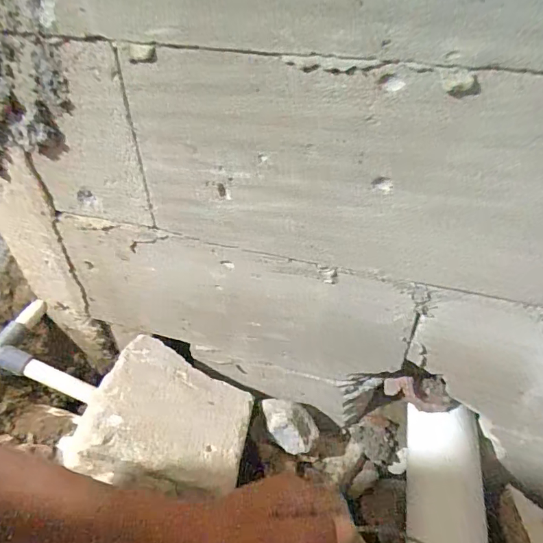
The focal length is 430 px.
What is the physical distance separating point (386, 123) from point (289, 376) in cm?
38.4

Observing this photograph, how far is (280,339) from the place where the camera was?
1.831ft

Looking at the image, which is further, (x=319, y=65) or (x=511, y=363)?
(x=511, y=363)

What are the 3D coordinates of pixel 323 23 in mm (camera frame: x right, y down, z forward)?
(36, -172, 297)

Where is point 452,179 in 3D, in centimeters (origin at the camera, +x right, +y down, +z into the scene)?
(14.9, -7.5, 35.3)

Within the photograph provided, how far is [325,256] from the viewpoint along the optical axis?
0.444 metres

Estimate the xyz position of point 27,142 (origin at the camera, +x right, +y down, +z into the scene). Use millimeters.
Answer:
(-253, -134, 445)

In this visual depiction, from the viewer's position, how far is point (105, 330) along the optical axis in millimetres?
696

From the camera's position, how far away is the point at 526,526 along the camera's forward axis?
52.7 centimetres

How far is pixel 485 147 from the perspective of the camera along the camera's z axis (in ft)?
1.068

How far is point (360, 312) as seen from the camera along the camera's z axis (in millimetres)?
482

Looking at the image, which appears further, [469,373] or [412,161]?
[469,373]

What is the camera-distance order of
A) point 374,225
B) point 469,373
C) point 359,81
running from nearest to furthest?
1. point 359,81
2. point 374,225
3. point 469,373

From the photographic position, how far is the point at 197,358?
2.137 ft

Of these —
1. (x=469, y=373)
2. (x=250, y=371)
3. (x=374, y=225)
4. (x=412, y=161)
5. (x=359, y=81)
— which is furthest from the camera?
(x=250, y=371)

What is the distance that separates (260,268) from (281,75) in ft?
0.691

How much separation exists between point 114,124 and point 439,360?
1.415 ft

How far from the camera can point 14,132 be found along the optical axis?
440 millimetres

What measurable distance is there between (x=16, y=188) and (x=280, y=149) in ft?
1.098

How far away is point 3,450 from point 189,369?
0.298 meters

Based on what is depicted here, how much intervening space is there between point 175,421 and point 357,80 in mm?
429

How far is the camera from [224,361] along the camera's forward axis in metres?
0.636

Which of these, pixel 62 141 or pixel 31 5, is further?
pixel 62 141
